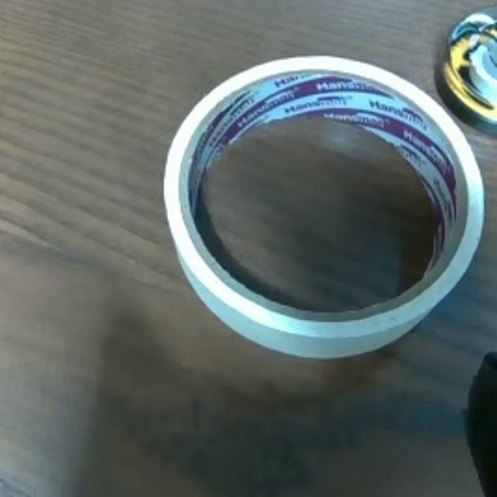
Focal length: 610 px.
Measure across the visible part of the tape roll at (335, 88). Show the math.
True size: about 8.9 cm
Edges: (210, 93), (427, 310)
Size in pixels = sqrt((427 - 210)^2 + (310 - 93)^2) = 307 px
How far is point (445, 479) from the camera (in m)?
0.156
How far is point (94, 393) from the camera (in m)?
0.175
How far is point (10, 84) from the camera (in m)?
0.231
